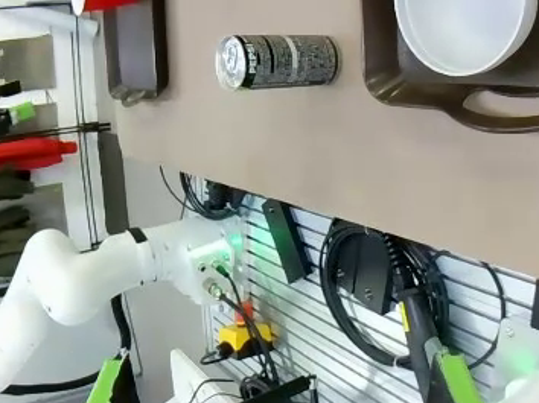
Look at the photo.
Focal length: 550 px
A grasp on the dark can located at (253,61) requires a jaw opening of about 1.9 in.
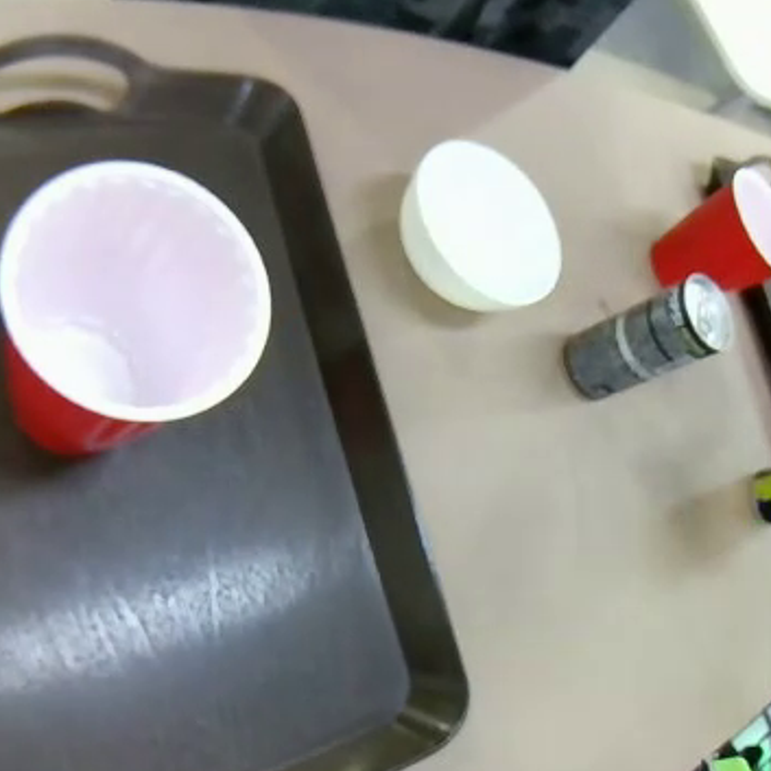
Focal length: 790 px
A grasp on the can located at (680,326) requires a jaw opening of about 1.9 in.
